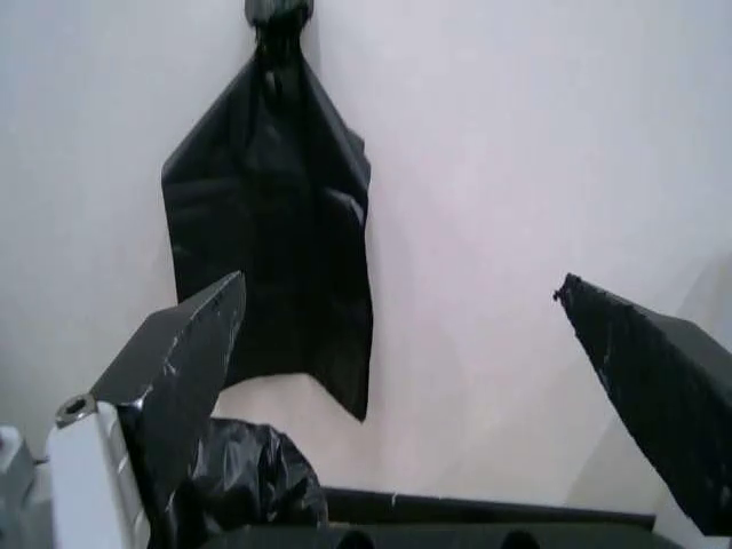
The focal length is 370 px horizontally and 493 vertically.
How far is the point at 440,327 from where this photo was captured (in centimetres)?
54.6

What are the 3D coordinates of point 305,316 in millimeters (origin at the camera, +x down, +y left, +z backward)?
(45, 84, -549)

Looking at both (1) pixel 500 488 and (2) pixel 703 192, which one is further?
(1) pixel 500 488

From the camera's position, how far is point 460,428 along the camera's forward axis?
58.6 cm

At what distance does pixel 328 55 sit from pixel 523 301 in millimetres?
367

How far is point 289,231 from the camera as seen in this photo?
514 mm

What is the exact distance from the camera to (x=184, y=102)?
19.26 inches

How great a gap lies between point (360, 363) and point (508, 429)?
0.27 metres

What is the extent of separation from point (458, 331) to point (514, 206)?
0.506ft

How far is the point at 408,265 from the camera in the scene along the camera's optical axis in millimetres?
526

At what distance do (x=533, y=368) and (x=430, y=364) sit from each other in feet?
0.51

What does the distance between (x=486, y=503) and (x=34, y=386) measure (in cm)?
78.3

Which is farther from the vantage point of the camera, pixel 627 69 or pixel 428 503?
pixel 428 503

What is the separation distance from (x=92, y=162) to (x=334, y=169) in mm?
358

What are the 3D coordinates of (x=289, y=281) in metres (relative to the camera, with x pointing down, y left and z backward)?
(0.006, 0.105, -0.538)

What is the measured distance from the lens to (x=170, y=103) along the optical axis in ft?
1.61

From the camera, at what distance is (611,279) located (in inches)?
20.15

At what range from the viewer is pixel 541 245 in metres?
0.51

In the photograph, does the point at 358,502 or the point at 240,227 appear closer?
the point at 240,227

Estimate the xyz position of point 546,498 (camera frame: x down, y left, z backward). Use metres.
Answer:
(0.280, -0.309, -0.613)

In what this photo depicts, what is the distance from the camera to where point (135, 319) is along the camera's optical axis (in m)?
0.57
